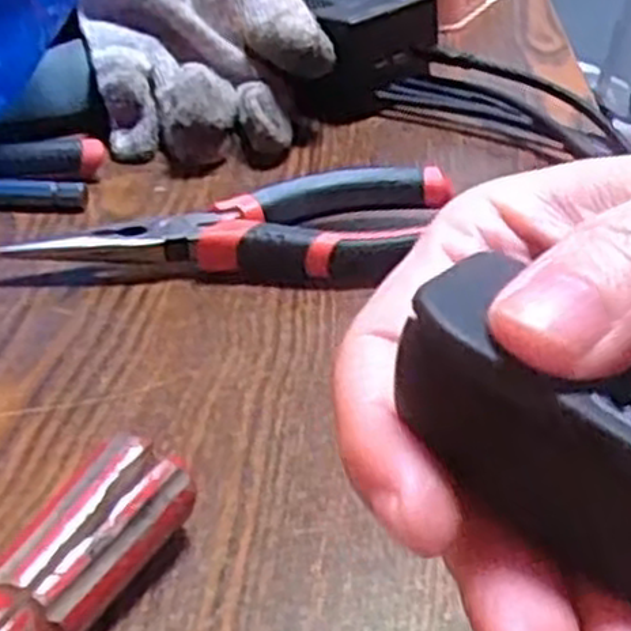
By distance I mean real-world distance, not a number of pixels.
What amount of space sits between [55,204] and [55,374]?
11.7cm

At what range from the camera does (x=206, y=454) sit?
272 mm

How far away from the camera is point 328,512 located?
0.250 meters

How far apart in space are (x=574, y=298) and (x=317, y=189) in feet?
0.865

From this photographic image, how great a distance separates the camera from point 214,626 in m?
0.221

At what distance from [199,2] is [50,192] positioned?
13.8 cm

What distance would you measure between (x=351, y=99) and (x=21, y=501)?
0.292 m

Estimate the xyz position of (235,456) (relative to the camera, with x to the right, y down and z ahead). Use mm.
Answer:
(-21, 38, 271)

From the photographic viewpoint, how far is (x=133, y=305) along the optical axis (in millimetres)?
337

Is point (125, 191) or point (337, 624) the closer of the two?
point (337, 624)

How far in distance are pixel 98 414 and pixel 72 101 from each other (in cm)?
23.5

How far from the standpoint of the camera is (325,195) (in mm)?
375

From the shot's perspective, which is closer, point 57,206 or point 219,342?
point 219,342

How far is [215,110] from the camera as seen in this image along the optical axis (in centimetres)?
42.4

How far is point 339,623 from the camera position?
0.723 feet

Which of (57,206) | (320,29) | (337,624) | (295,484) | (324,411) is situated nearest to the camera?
(337,624)

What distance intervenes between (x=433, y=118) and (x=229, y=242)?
170mm

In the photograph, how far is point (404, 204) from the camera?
381 millimetres

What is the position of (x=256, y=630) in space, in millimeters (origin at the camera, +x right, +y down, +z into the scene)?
(-13, 68, 220)

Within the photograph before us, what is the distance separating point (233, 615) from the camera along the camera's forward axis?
0.224 m

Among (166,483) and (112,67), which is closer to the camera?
(166,483)

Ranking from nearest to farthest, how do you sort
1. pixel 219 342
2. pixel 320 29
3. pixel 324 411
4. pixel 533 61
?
pixel 324 411 < pixel 219 342 < pixel 320 29 < pixel 533 61

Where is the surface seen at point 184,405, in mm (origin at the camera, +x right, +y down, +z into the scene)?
(-38, 26, 291)
